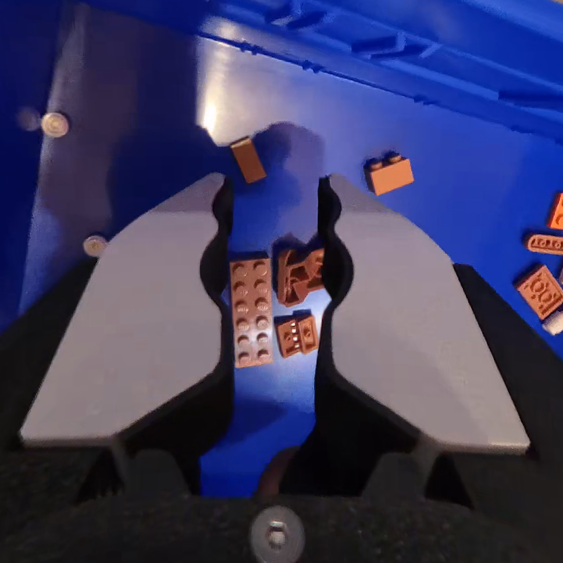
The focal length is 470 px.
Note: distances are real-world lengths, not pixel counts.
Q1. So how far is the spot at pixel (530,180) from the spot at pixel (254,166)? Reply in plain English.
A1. The Euclidean distance from the spot at pixel (530,180) to the spot at pixel (254,166) measures 12.1 centimetres.

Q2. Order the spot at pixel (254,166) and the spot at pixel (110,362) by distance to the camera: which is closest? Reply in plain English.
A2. Comparing how far the spot at pixel (254,166) and the spot at pixel (110,362) are from the camera, the nearer is the spot at pixel (110,362).

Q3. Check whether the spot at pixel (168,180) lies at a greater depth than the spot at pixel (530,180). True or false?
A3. False.

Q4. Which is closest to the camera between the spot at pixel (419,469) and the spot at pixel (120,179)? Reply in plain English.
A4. Between the spot at pixel (419,469) and the spot at pixel (120,179), the one closer to the camera is the spot at pixel (419,469).

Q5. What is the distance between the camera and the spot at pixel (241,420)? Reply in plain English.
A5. The distance between the lens and the spot at pixel (241,420) is 22.1 centimetres.

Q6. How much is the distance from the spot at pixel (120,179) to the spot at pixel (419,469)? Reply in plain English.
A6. Straight-line distance, the spot at pixel (120,179) to the spot at pixel (419,469): 13.5 centimetres.

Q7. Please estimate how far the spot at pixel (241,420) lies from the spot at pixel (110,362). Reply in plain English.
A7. The vector from the spot at pixel (241,420) to the spot at pixel (110,362) has a length of 15.4 centimetres.

